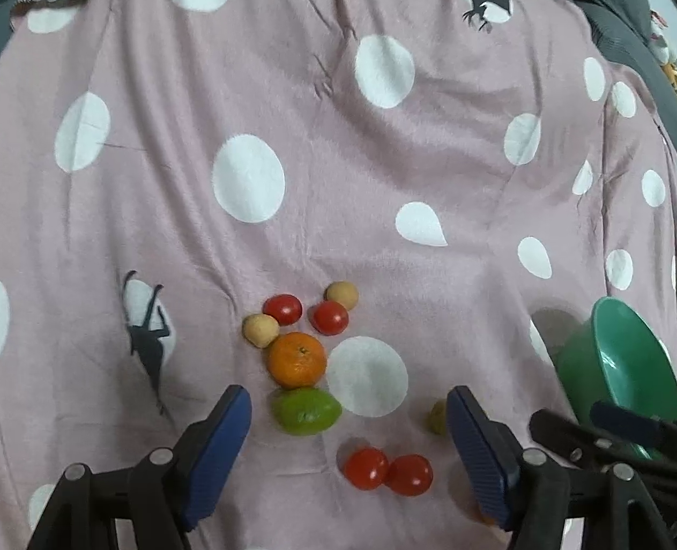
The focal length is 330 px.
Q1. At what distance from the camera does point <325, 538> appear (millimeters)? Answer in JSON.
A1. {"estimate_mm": 156}

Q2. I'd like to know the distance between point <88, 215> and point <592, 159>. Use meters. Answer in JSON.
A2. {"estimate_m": 0.672}

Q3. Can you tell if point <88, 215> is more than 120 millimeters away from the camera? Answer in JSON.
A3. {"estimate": true}

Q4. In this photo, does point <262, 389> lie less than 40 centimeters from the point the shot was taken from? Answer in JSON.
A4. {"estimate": true}

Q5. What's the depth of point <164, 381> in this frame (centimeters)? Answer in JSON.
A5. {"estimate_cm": 16.9}

